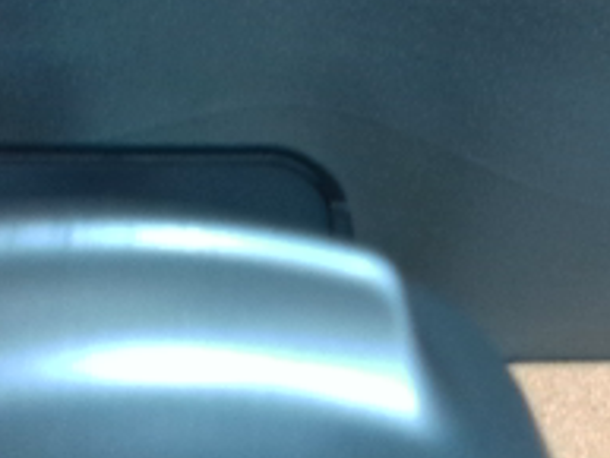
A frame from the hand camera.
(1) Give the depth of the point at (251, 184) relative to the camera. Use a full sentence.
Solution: The depth of the point at (251, 184) is 0.231 meters.
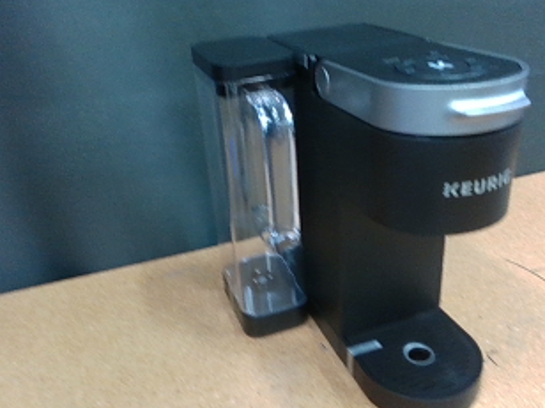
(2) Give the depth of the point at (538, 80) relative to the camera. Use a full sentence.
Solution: The depth of the point at (538, 80) is 0.810 meters.
